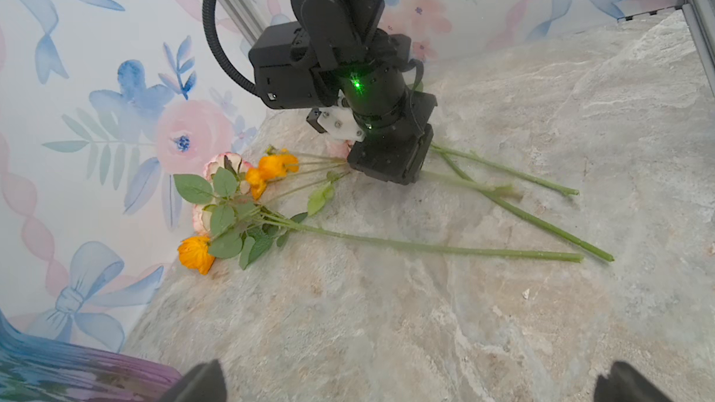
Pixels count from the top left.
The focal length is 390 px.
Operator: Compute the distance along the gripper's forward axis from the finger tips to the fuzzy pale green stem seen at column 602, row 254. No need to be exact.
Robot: around 8in
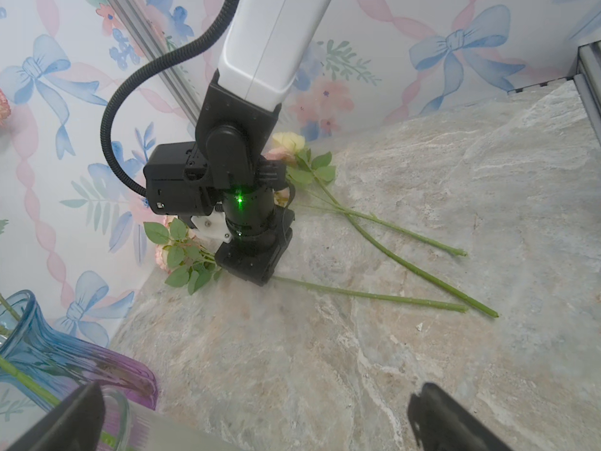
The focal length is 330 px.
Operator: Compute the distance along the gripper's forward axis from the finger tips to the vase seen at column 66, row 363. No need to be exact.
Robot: around 9in
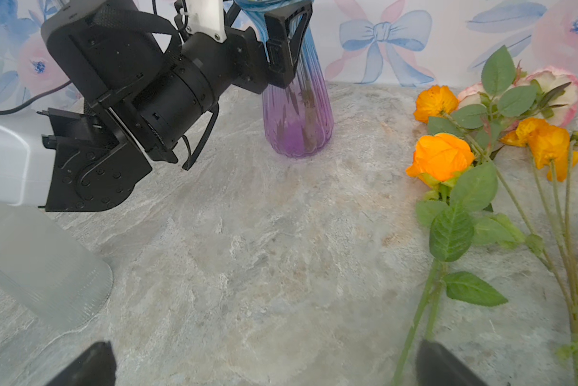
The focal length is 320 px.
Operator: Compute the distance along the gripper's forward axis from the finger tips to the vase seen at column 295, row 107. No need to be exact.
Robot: around 15in
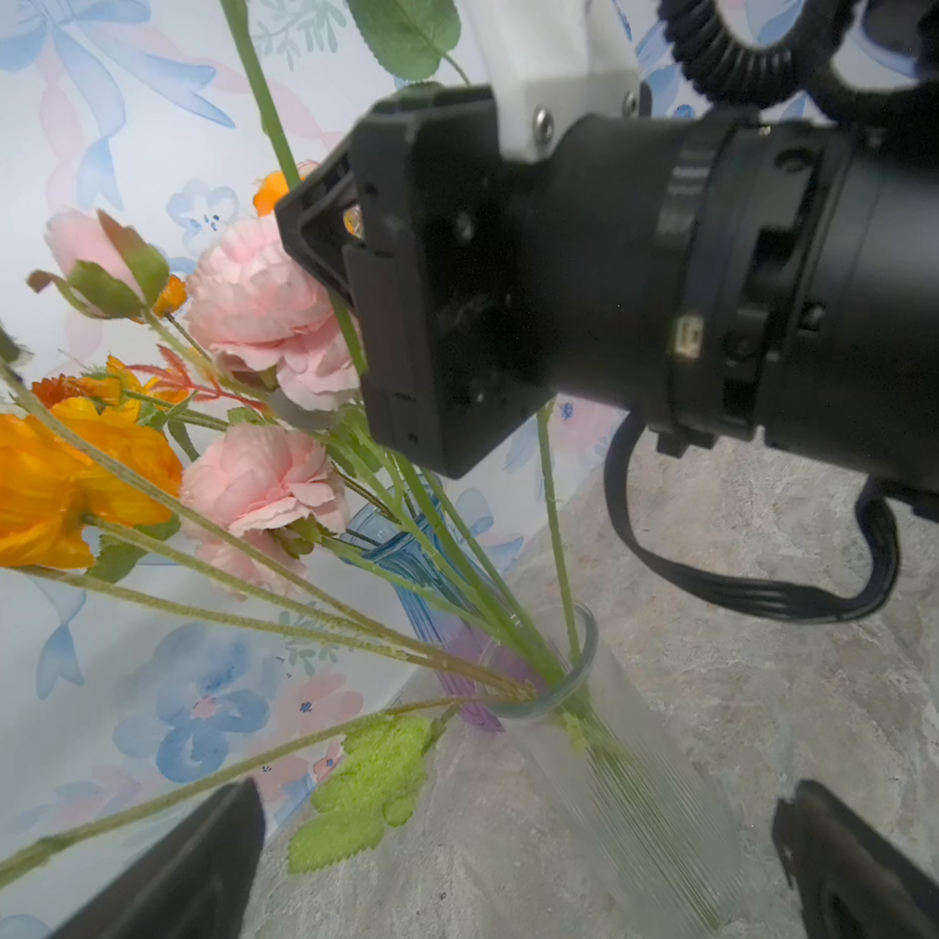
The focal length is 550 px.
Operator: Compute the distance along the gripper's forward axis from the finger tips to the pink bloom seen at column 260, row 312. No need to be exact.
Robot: around 5in
